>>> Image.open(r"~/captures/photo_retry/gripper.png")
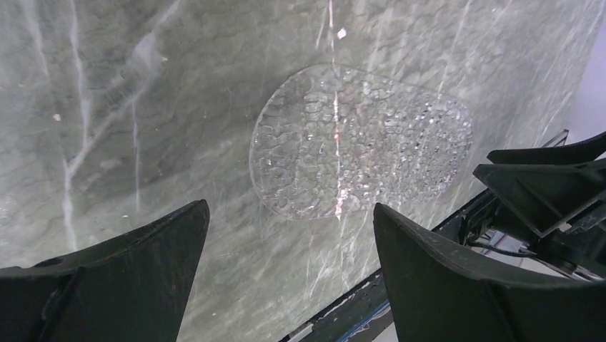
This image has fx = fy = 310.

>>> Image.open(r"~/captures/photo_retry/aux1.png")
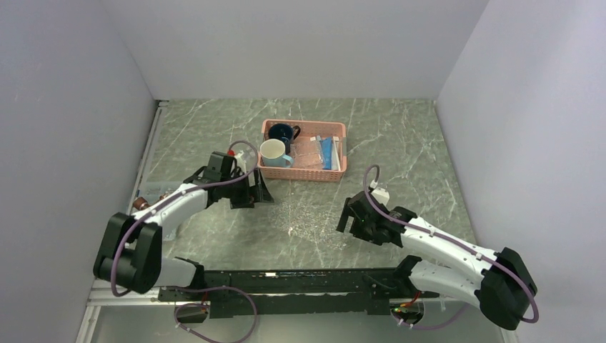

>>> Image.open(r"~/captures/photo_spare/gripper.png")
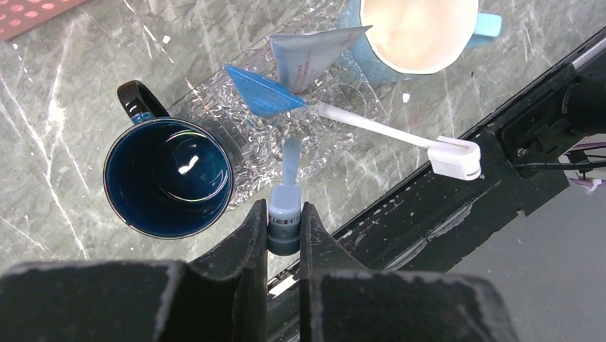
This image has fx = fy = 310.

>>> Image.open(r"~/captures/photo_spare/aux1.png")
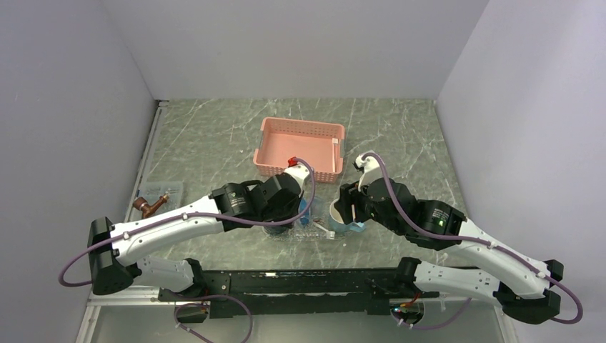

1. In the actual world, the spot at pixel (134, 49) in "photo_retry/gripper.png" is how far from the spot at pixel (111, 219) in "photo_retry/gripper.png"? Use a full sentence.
The 3D distance between the spot at pixel (134, 49) in "photo_retry/gripper.png" and the spot at pixel (111, 219) in "photo_retry/gripper.png" comes to 86 mm.
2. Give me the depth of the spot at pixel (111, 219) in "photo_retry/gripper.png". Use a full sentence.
Looking through the camera, the spot at pixel (111, 219) in "photo_retry/gripper.png" is about 159 mm away.
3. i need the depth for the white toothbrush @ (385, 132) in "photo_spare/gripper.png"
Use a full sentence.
The distance from the camera to the white toothbrush @ (385, 132) in "photo_spare/gripper.png" is 216 mm.
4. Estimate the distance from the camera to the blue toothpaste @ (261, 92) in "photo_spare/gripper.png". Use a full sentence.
The blue toothpaste @ (261, 92) in "photo_spare/gripper.png" is at a depth of 174 mm.
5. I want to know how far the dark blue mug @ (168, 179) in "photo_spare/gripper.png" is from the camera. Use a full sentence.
The distance from the camera to the dark blue mug @ (168, 179) in "photo_spare/gripper.png" is 292 mm.
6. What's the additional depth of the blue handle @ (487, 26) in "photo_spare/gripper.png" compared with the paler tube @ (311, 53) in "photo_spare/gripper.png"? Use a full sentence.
The depth of the blue handle @ (487, 26) in "photo_spare/gripper.png" exceeds that of the paler tube @ (311, 53) in "photo_spare/gripper.png" by 51 mm.
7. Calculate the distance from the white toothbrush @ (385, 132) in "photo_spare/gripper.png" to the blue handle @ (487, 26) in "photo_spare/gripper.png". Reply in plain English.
Straight-line distance, the white toothbrush @ (385, 132) in "photo_spare/gripper.png" to the blue handle @ (487, 26) in "photo_spare/gripper.png": 108 mm.
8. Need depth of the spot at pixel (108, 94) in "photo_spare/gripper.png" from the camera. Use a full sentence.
The estimated depth of the spot at pixel (108, 94) in "photo_spare/gripper.png" from the camera is 286 mm.
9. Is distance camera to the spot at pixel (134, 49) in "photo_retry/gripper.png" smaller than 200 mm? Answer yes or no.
yes
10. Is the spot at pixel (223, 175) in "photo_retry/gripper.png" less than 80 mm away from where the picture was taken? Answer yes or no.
no
